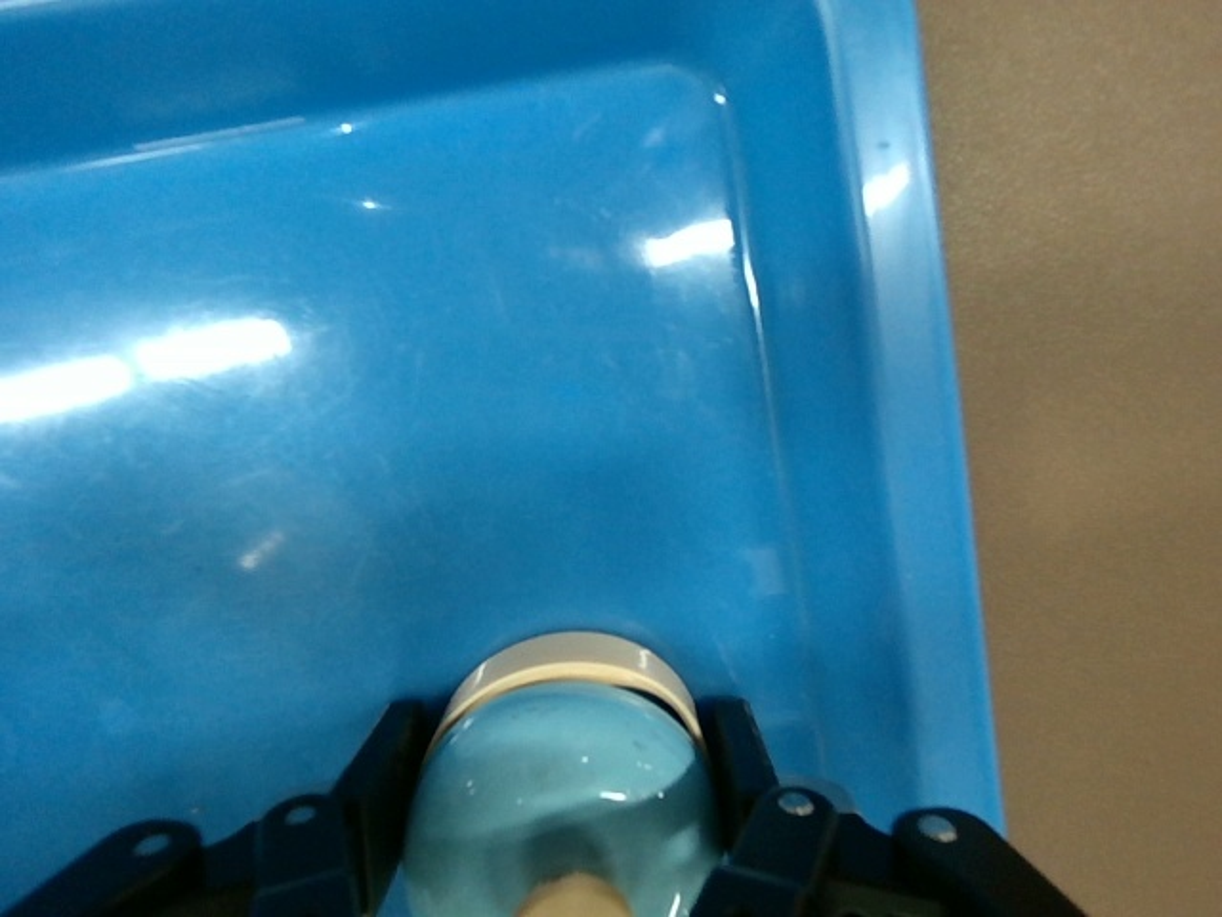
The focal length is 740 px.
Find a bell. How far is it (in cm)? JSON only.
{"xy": [564, 784], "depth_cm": 12.3}
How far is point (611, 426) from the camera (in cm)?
14.6
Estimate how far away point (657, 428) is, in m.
0.146
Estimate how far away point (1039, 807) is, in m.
0.162
